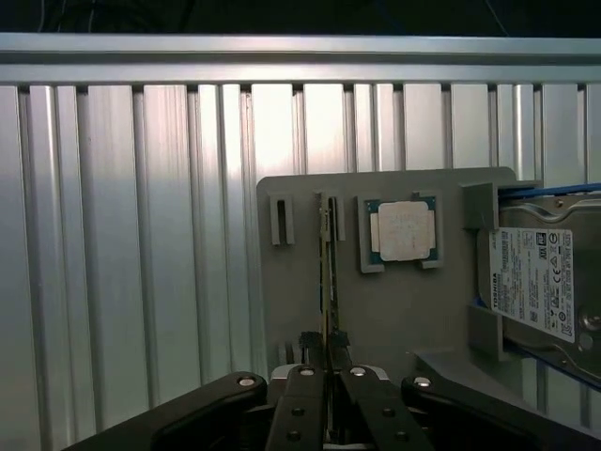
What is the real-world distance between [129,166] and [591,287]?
0.977ft

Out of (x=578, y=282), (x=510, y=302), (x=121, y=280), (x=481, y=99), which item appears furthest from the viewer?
(x=481, y=99)

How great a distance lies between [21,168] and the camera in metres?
0.266

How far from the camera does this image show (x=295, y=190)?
10.94 inches

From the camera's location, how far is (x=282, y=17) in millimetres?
1112

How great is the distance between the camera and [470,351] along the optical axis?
0.292 meters

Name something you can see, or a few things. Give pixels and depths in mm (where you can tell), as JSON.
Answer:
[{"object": "hard drive", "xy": [535, 282], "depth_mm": 223}, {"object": "ram", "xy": [327, 263]}, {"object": "holder", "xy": [394, 319], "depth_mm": 286}, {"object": "silver processor chip", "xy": [404, 230], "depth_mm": 272}]

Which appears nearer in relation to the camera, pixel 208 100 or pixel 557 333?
pixel 557 333

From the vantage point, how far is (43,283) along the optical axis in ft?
0.883

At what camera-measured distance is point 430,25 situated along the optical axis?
46.03 inches

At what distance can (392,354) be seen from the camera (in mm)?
286

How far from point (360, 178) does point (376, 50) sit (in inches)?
4.00

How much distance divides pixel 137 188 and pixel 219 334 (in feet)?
0.413

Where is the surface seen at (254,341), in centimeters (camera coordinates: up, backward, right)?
(-8.6, -28.4, -3.4)

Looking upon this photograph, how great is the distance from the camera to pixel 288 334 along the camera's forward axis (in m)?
0.278

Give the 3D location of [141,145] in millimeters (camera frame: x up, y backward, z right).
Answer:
(64, -276, -119)

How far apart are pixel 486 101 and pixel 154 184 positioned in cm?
27.1

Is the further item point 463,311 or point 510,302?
point 463,311
